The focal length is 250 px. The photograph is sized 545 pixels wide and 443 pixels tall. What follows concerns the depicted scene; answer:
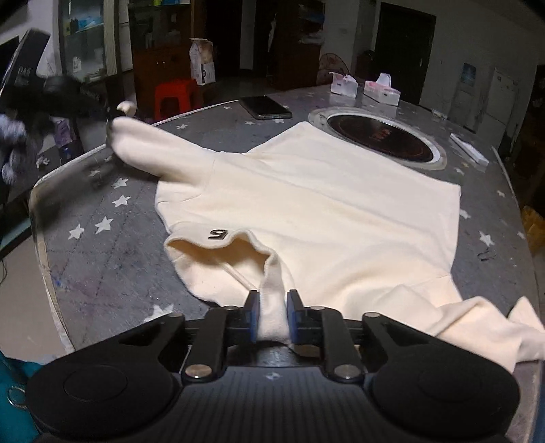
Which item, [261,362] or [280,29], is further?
[280,29]

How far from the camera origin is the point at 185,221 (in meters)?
0.216

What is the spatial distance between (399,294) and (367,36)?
484.9 centimetres

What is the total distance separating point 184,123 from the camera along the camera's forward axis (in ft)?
1.393

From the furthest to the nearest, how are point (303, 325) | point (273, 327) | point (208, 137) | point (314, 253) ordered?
point (208, 137) → point (314, 253) → point (273, 327) → point (303, 325)

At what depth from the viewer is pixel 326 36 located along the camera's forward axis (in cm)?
310.2

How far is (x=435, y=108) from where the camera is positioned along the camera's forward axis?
3.432 metres

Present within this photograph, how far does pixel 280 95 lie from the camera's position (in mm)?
613

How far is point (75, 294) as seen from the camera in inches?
6.21

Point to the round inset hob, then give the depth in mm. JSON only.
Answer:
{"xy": [381, 140], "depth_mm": 439}

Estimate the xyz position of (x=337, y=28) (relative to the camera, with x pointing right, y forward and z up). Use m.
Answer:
(1.041, 2.927, 3.316)

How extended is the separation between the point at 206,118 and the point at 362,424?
506 millimetres

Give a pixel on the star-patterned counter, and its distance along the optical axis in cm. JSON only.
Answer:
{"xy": [112, 245], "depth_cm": 20.0}

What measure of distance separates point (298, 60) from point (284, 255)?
161.73 inches

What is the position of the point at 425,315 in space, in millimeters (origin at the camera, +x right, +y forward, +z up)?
(99, 137, -51)

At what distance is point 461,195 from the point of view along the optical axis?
313 millimetres

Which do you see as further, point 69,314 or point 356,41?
point 356,41

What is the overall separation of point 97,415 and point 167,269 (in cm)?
16.1

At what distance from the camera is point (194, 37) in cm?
171.7
